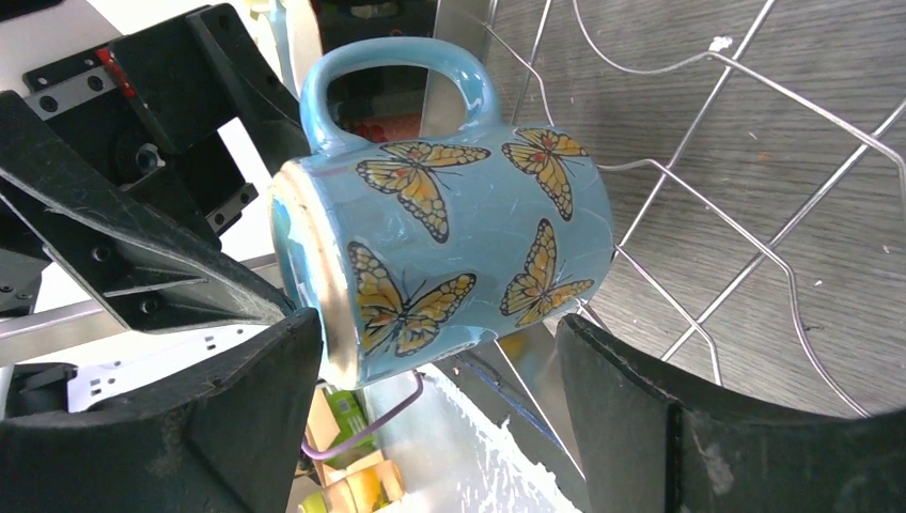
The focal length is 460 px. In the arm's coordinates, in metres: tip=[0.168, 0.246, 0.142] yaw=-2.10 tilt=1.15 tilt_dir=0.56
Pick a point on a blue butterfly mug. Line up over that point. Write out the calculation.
Blue butterfly mug: at (441, 232)
Going straight down, the gripper lands at: (512, 297)
Offset right in the picture ≈ -0.005 m
Offset up in the picture ≈ 0.027 m
Picture right, in the arm's axes = (cos(yaw), sin(yaw)) = (cos(-2.10), sin(-2.10)) = (-0.505, -0.863)
Picture up, in the arm's axes = (-sin(yaw), cos(yaw)) = (0.863, -0.505)
Move = offset right · picture right + offset up · picture up = -0.005 · (-0.505, -0.863) + 0.027 · (0.863, -0.505) = (0.026, -0.009) m
Target = tip + move = (0.168, 0.246) + (0.026, -0.009) = (0.194, 0.237) m
Length of the move = √(0.026² + (-0.009)²) = 0.028 m
Lined up before the move (within 0.02 m)? 0.028 ≥ 0.02, so no
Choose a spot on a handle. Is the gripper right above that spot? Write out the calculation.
Handle: at (423, 52)
Going straight down, the gripper lands at: (512, 297)
Offset right in the picture ≈ -0.073 m
Offset up in the picture ≈ 0.078 m
Picture right, in the arm's axes = (cos(yaw), sin(yaw)) = (cos(-2.10), sin(-2.10)) = (-0.505, -0.863)
Picture up, in the arm's axes = (-sin(yaw), cos(yaw)) = (0.863, -0.505)
Move = offset right · picture right + offset up · picture up = -0.073 · (-0.505, -0.863) + 0.078 · (0.863, -0.505) = (0.104, 0.024) m
Target = tip + move = (0.168, 0.246) + (0.104, 0.024) = (0.272, 0.270) m
Length of the move = √(0.104² + 0.024²) = 0.107 m
Lined up (within 0.02 m)? 0.107 ≥ 0.02, so no
